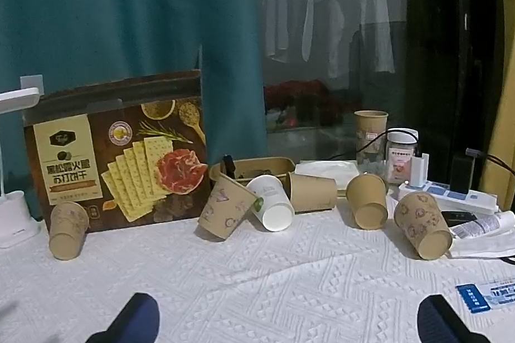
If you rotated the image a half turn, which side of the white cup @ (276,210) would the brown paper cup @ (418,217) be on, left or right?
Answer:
left
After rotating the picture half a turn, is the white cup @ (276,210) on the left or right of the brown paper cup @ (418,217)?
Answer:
right
